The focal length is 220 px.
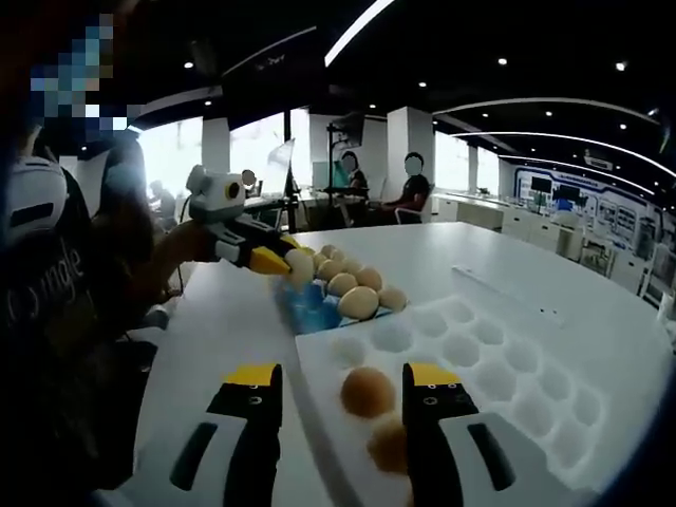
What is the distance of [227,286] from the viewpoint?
400 mm

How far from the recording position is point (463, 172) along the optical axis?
5278mm

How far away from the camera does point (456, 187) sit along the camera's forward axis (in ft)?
17.516

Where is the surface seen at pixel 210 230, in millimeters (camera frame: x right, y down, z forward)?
(-168, -40, 250)

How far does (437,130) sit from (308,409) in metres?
6.433

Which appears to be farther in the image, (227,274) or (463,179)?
(463,179)

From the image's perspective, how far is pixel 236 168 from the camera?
395.9 centimetres

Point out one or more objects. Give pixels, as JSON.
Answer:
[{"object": "white tray", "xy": [527, 364]}]

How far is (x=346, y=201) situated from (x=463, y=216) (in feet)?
6.029

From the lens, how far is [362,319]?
25.8cm

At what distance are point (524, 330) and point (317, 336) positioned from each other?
0.307m

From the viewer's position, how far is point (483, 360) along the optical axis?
6.81 inches

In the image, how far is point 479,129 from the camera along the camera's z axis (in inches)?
166.59

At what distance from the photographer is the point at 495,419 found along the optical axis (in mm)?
50

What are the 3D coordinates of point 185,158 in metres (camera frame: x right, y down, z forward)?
(-3.237, -2.138, 3.423)

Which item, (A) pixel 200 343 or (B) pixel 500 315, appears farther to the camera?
(B) pixel 500 315

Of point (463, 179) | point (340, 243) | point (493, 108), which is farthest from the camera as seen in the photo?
point (463, 179)

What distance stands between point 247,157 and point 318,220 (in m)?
2.807
